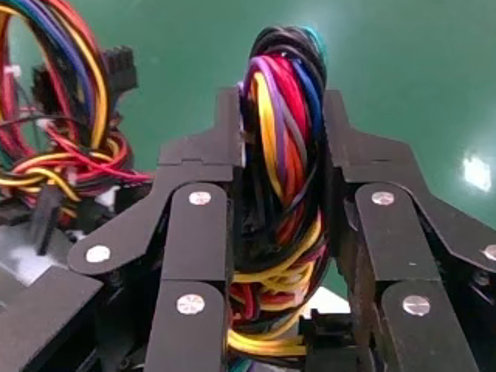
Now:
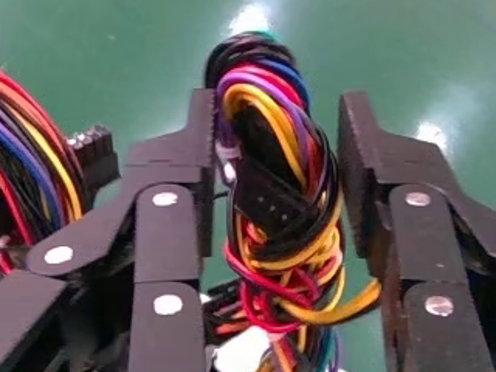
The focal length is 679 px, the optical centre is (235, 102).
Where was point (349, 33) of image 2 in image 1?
[388, 56]
